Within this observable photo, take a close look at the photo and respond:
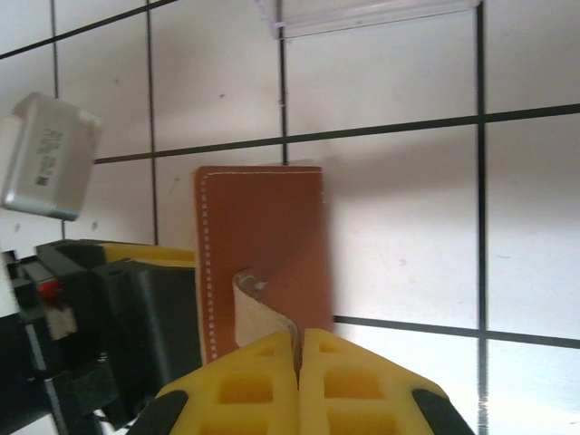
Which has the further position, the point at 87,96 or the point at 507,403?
the point at 87,96

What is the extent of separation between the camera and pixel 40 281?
0.129 metres

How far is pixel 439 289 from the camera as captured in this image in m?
0.174

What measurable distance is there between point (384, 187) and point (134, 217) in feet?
0.575

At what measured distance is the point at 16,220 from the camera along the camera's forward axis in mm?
313

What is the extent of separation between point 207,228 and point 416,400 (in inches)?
3.29

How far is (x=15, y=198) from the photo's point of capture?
0.126 m

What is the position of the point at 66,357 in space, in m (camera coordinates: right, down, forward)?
(-0.076, 0.046, 0.120)

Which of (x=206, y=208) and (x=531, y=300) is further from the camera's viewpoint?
(x=531, y=300)

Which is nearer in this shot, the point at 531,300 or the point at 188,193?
the point at 531,300

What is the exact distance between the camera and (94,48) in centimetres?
26.4

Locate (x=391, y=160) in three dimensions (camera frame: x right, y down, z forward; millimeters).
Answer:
(51, -31, 181)

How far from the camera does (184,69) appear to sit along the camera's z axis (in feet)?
0.759

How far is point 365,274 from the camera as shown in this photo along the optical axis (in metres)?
0.189

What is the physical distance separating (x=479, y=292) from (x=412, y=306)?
0.104 ft

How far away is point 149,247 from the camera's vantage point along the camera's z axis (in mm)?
199

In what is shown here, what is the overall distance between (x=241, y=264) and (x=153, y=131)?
0.156 m

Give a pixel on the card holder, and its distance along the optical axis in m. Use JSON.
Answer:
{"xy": [263, 217], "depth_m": 0.142}
